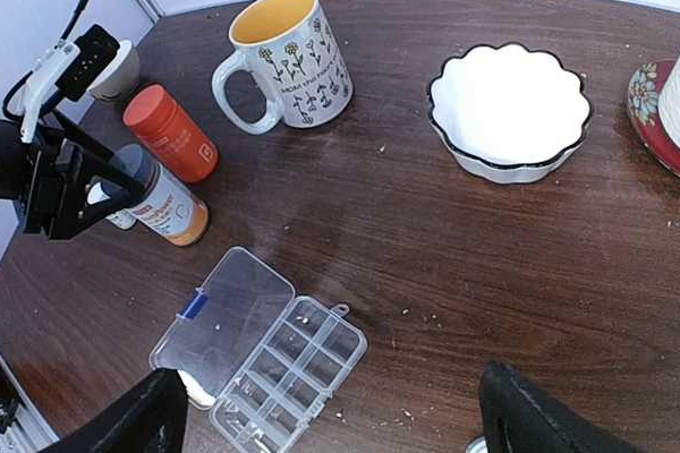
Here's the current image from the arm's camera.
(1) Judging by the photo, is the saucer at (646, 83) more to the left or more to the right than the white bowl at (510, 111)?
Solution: right
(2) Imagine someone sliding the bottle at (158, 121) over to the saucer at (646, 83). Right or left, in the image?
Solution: right
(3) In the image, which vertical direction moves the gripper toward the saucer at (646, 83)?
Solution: up
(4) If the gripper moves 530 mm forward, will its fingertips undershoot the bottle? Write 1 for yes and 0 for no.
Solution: 0
